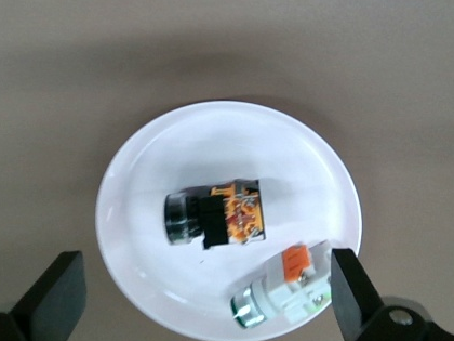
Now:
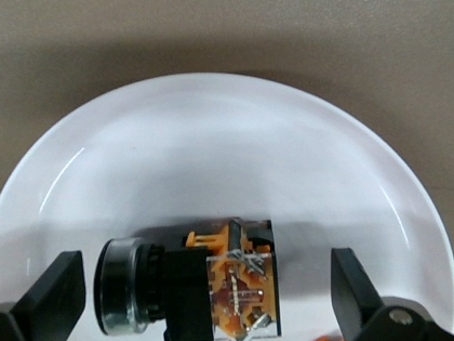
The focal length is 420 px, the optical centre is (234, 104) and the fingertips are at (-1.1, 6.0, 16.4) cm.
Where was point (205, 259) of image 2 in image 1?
[222, 200]
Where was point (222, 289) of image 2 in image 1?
[232, 216]
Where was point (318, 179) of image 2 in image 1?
[284, 155]
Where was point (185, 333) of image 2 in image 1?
[214, 240]
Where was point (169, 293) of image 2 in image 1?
[204, 219]
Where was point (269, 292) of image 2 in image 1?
[258, 216]
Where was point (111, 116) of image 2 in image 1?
[166, 125]
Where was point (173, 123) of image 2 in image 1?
[200, 127]
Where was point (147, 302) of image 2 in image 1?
[193, 225]
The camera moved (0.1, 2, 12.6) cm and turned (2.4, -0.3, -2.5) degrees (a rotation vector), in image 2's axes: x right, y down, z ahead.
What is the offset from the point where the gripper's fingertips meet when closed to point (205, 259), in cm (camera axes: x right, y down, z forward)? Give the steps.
Same point in image 1: (222, 200)
Lens distortion: small
Without the rotation = (222, 200) rotated by (-2.4, 0.3, 2.5) degrees = (219, 218)
Parallax in y = 218 - 259 = -41 px
Pixels from centre = 218 - 104 = 114 px
Depth = (focal length * move down - pixels from centre * move ahead) / parallax = (420 * 2 - 114 * 12.6) / (-41) = (840 - 1436.4) / (-41) = -596.4 / (-41) = 14.5 cm
Right of the camera = (x - centre x) * depth / focal length = (205 - 234) * 14.5 / 420 = -1.0 cm
Down from the camera = (y - centre y) * depth / focal length = (259 - 104) * 14.5 / 420 = 5.4 cm
Offset = (right, down, depth) - fingertips = (-1.0, 5.4, 14.5) - (-1.1, 6.0, 16.4) = (0.1, -0.6, -1.9) cm
Would closing now pinch that exact spot? yes
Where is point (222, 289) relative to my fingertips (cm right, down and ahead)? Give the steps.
Same point in image 1: (232, 216)
Lens distortion: small
Without the rotation = (232, 216) rotated by (-2.4, 0.3, 2.5) degrees = (229, 235)
Parallax in y = 235 - 289 = -54 px
Pixels from centre = 235 - 104 = 131 px
Depth = (focal length * move down - pixels from centre * move ahead) / parallax = (420 * 2 - 131 * 12.6) / (-54) = (840 - 1650.6) / (-54) = -810.6 / (-54) = 15.0 cm
Right of the camera = (x - centre x) * depth / focal length = (222 - 234) * 15.0 / 420 = -0.4 cm
Down from the camera = (y - centre y) * depth / focal length = (289 - 104) * 15.0 / 420 = 6.6 cm
Offset = (right, down, depth) - fingertips = (-0.4, 6.6, 15.0) - (-1.1, 6.0, 16.4) = (0.7, 0.6, -1.4) cm
Would closing now pinch that exact spot? yes
